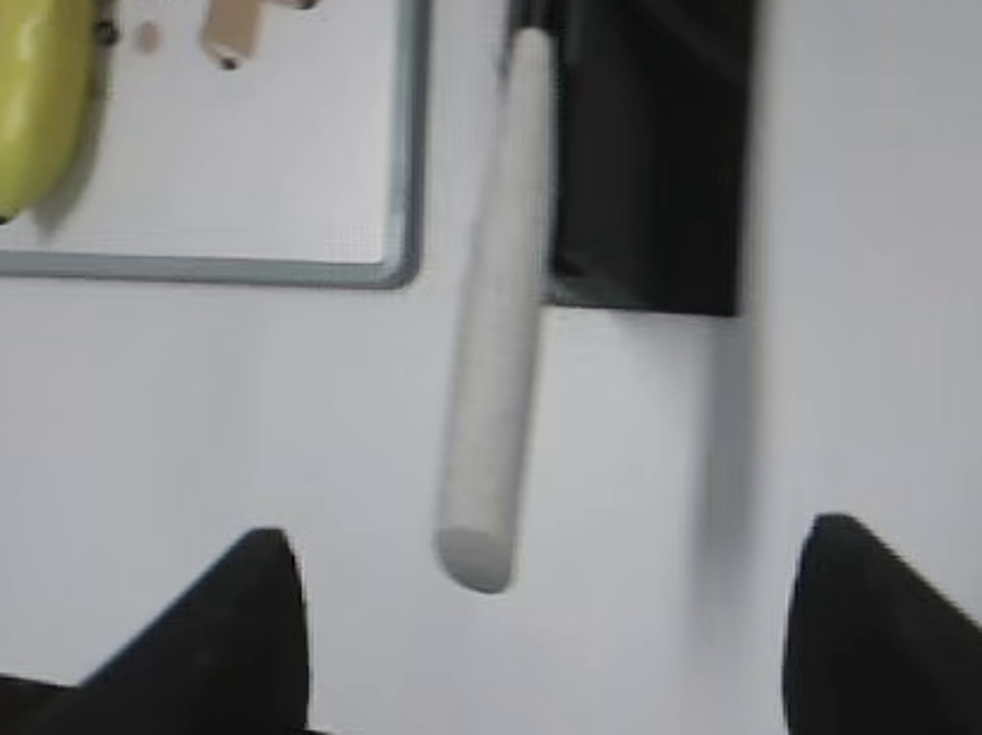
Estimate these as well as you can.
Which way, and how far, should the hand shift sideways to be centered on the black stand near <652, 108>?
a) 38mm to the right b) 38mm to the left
a
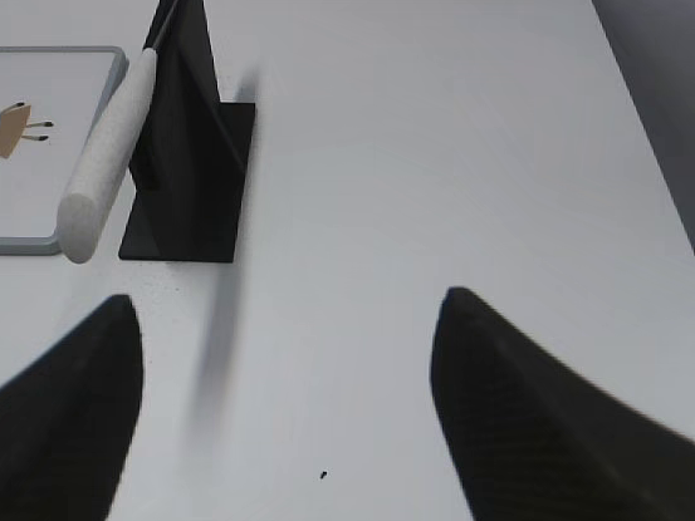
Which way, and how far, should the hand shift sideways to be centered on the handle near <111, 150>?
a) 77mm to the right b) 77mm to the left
b
